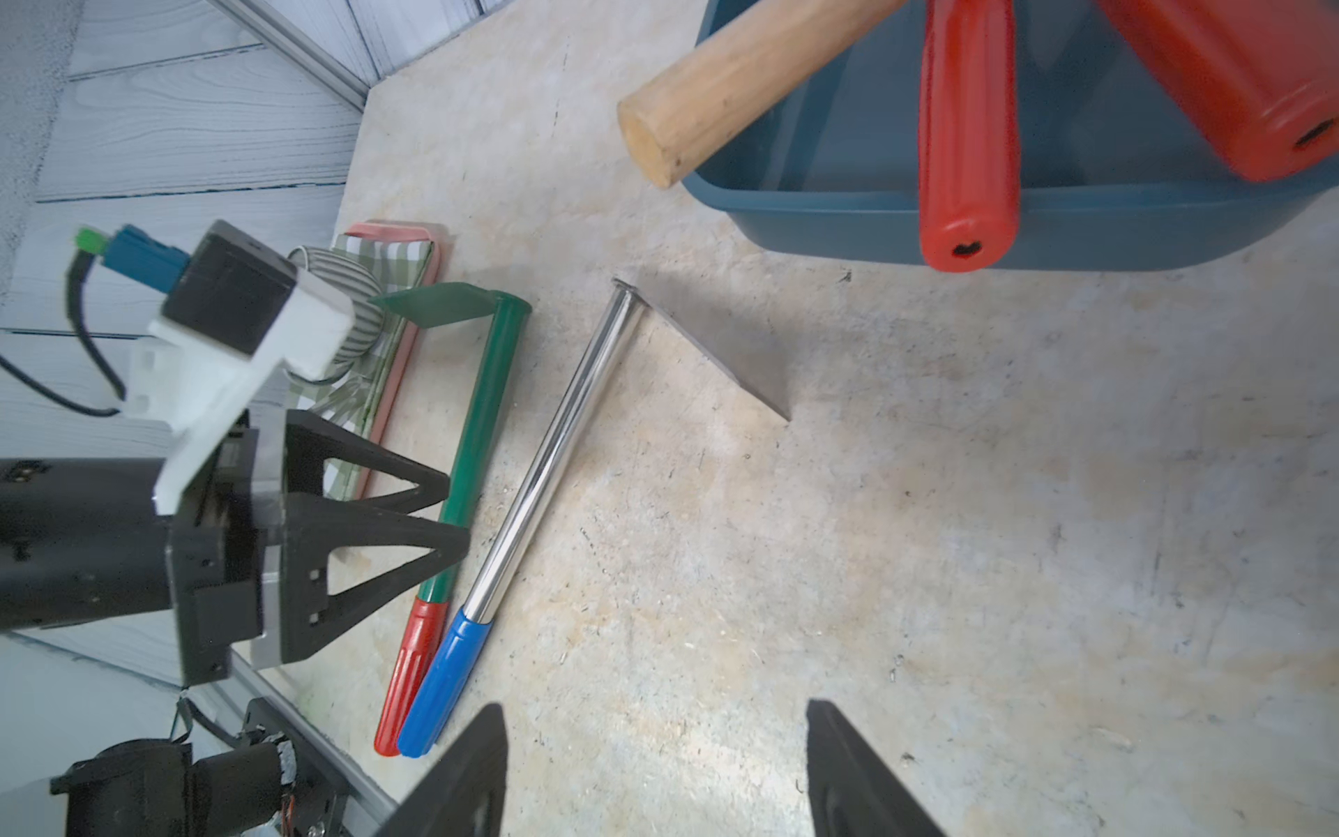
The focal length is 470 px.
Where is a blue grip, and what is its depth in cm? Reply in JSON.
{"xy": [462, 643], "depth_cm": 32.6}
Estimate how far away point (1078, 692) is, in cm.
17.5
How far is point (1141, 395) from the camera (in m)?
0.18
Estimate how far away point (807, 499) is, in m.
0.24
